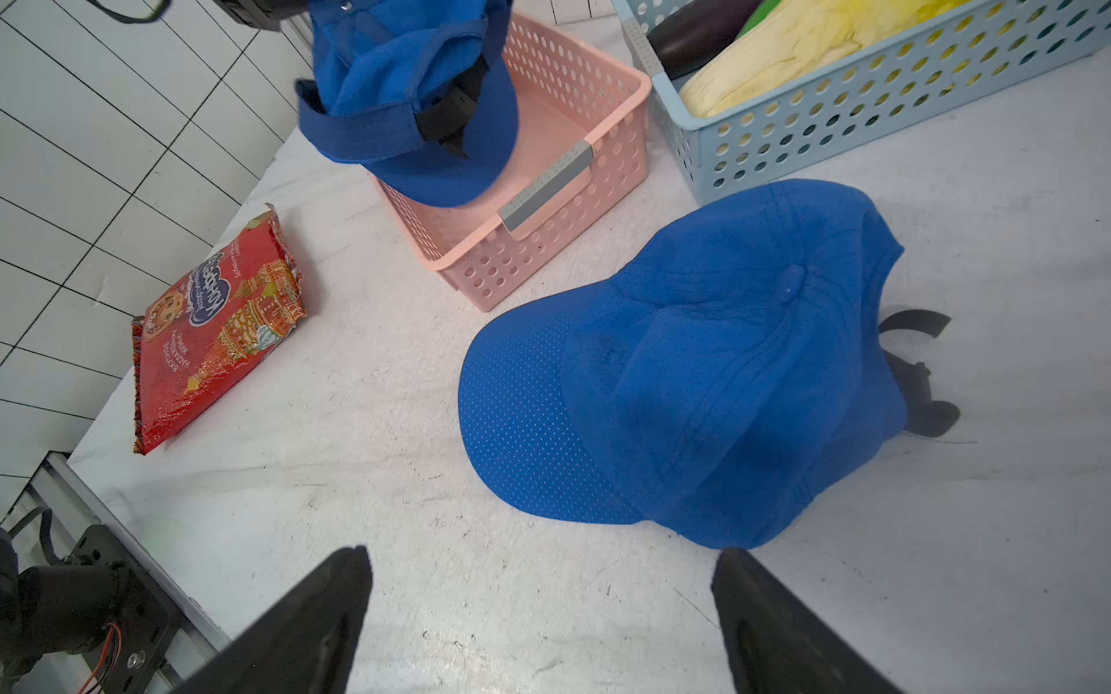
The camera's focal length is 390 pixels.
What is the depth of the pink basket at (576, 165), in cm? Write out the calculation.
Actual size ≈ 21.1 cm
Edges: (432, 270), (611, 57)
Size in pixels = √((611 - 432)² + (270 - 57)²) = 278 px
Depth = focal length · actual size / size in pixels = 390 · 21.1 / 278 = 29.6 cm
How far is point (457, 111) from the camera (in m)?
0.27
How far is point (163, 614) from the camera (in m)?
0.34
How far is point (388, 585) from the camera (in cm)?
28.8
